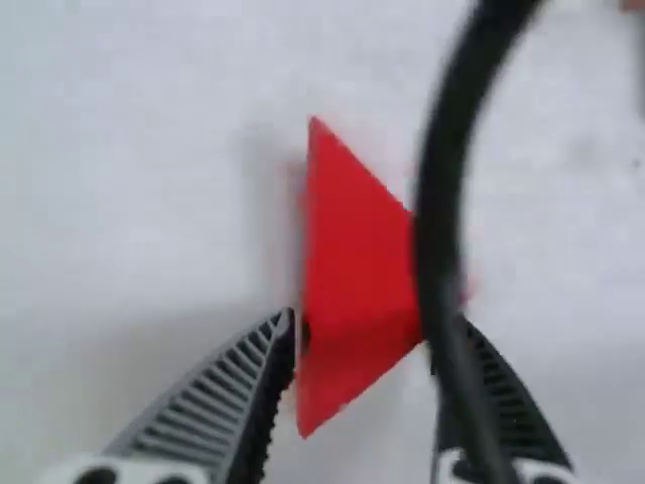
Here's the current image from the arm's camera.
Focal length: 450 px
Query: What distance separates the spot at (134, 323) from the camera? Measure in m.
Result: Looks like 0.120 meters.
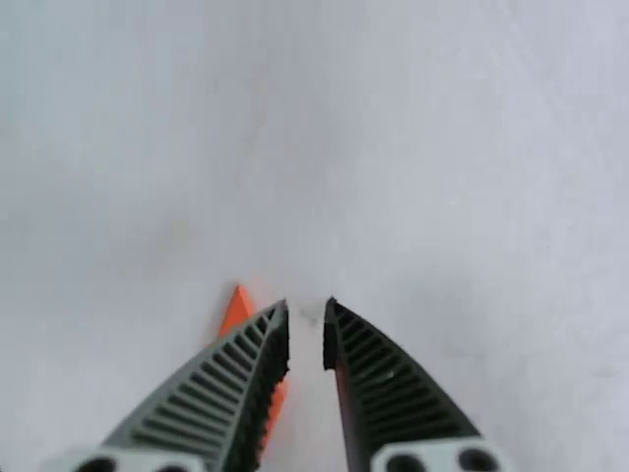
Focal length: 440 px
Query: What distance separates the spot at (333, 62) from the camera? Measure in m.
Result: Looks like 0.189 meters.
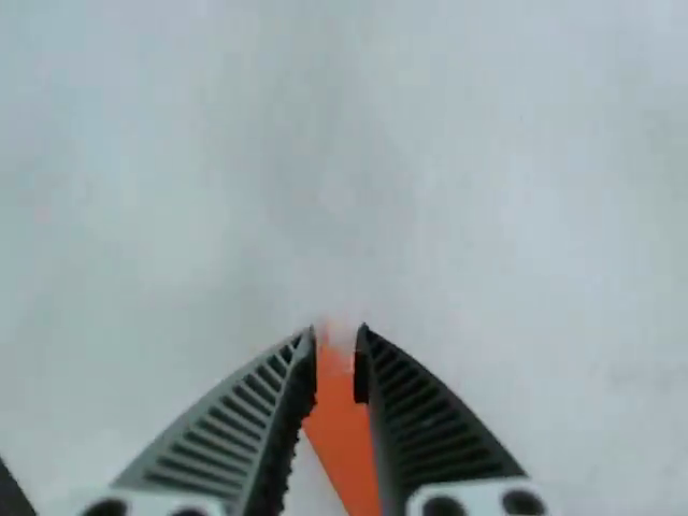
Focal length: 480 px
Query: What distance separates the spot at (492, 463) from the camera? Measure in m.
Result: Looks like 0.085 meters.
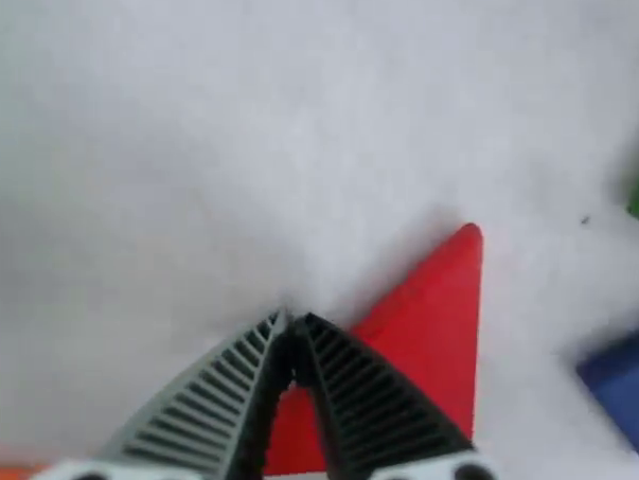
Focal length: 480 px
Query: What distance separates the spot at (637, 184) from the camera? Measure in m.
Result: Looks like 0.116 meters.
